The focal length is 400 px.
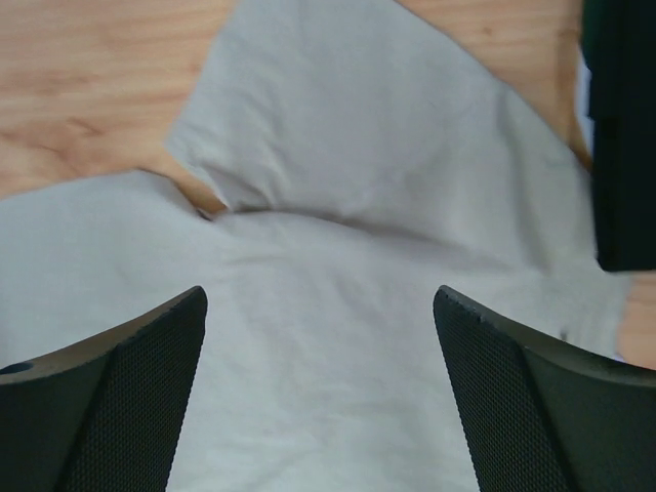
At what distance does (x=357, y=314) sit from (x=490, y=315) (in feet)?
0.589

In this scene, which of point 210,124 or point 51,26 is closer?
point 210,124

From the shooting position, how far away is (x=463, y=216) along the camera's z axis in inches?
10.34

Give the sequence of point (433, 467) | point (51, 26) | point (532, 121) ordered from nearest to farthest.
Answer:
1. point (532, 121)
2. point (433, 467)
3. point (51, 26)

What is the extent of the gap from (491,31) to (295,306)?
226 millimetres

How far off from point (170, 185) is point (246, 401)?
0.182 m

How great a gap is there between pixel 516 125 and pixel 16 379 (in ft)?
0.885

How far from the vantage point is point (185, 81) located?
29.7cm

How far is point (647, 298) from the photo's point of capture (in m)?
0.242

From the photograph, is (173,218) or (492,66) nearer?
(492,66)

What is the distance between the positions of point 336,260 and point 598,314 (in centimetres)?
17.3

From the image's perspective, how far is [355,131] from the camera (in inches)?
10.73

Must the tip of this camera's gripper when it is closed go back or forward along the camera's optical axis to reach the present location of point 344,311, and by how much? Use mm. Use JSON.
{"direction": "forward", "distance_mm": 140}

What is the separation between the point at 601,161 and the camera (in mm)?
212

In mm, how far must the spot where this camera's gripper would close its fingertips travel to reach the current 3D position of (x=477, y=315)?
58

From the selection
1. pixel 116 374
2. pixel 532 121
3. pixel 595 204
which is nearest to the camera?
pixel 116 374

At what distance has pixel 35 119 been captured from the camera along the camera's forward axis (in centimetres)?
33.3

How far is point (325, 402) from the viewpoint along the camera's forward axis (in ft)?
0.989

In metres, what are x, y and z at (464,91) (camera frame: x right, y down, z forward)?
(0.091, -0.098, 0.253)

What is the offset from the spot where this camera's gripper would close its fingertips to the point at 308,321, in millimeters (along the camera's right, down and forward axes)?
(-10, 37, 148)

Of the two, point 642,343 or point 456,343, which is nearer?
point 456,343

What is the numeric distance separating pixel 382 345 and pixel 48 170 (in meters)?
0.314

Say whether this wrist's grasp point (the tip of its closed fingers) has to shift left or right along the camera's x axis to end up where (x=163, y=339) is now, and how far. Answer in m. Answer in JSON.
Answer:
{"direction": "left", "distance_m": 0.043}

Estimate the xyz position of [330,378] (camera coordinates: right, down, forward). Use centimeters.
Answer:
(0.5, 10.1, 29.8)

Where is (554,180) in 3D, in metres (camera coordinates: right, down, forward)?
(0.145, -0.040, 0.247)

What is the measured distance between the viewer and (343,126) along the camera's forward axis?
27.4 cm

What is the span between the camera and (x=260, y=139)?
0.289 meters
